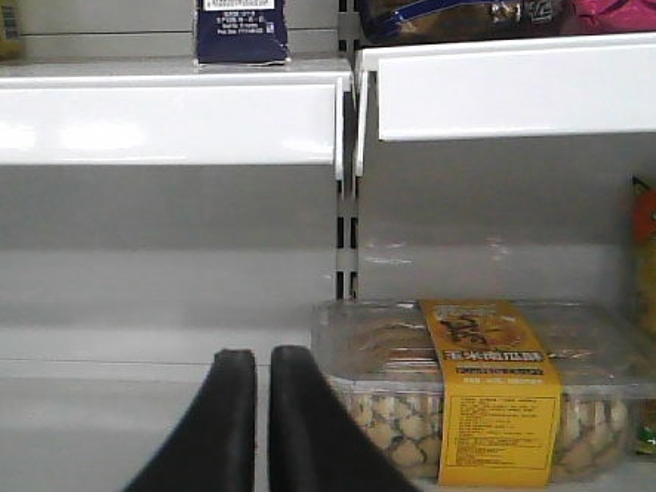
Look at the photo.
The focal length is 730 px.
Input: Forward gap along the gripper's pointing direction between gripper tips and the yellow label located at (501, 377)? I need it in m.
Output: 0.301 m
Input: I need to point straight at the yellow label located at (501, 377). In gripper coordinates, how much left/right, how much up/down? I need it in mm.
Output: 158 mm to the right and 192 mm down
